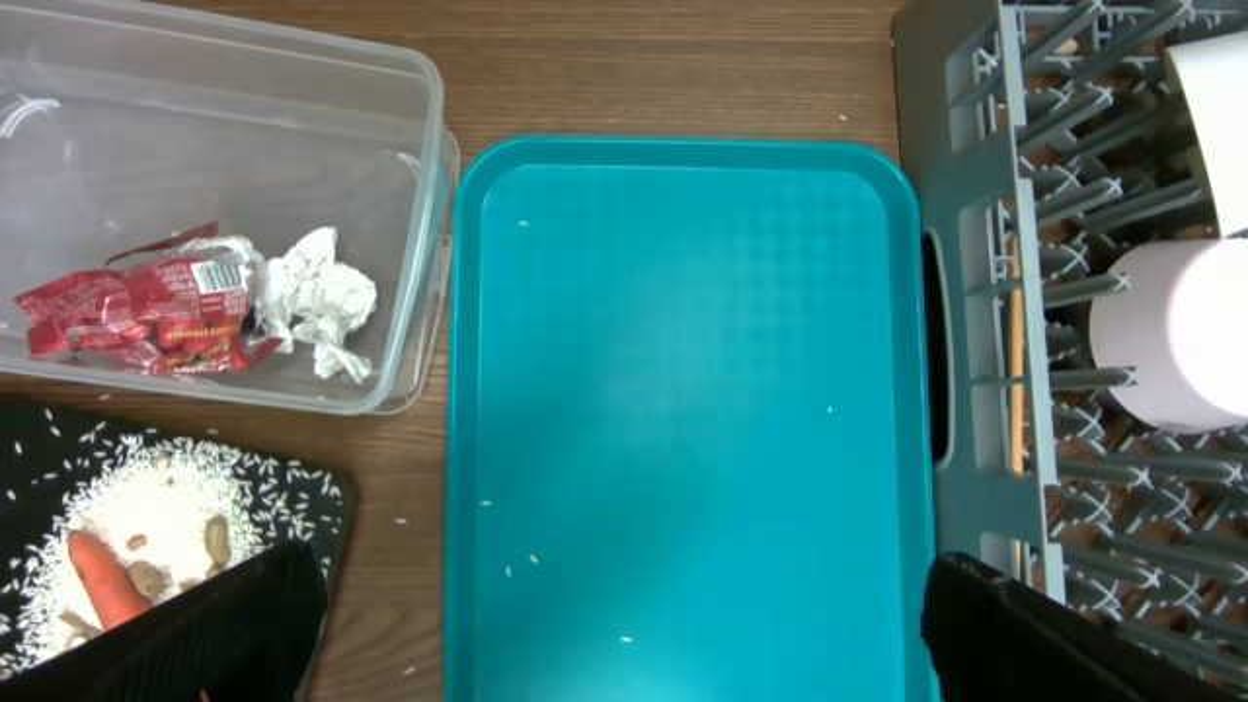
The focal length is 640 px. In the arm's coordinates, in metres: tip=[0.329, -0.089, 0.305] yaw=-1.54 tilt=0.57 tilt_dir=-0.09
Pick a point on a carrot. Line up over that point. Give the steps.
Carrot: at (110, 576)
Spot straight below the gripper: (584, 457)
Offset right in the picture ≈ -0.275 m
Offset up in the picture ≈ -0.071 m
Picture right, in the arm's axes = (cos(yaw), sin(yaw)) = (cos(-1.54), sin(-1.54)) = (0.031, -1.000)
Picture up, in the arm's axes = (-sin(yaw), cos(yaw)) = (1.000, 0.031)
Move = offset right * picture right + offset up * picture up = -0.275 * (0.031, -1.000) + (-0.071) * (1.000, 0.031) = (-0.080, 0.273) m
Target = tip + move = (0.329, -0.089) + (-0.080, 0.273) = (0.249, 0.184) m
Length of the move = sqrt((-0.080)^2 + 0.273^2) = 0.284 m
Lined up to begin with (within 0.02 m)? 0.284 >= 0.02, so no
